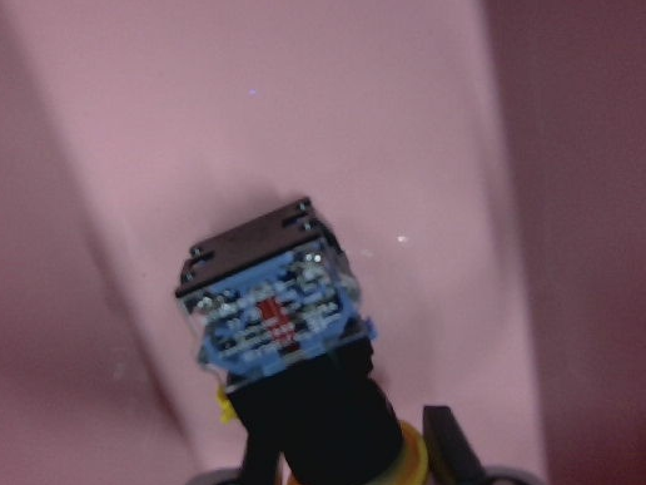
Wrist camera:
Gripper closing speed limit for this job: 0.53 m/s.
1. Say whether the spot at (x=252, y=208) is located less than 0.2 m from the camera that shot this. (Y/N)
Y
2. Estimate the distance from the camera to the spot at (x=579, y=58).
0.138 m
3. Which object has the greater depth, the spot at (x=421, y=189) or the spot at (x=257, y=263)?
the spot at (x=421, y=189)
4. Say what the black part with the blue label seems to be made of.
Plastic, by the look of it
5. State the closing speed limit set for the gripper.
0.53 m/s
6. Is the spot near (x=282, y=318) more than 0.054 m from where the picture was taken? (Y/N)
Y
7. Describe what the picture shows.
A black, boxy part with a blue printed label and a yellow ring near its lower end lies on a pinkish surface, with dark gripper fingers at the bottom edge.
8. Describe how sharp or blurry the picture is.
Somewhat blurry and grainy
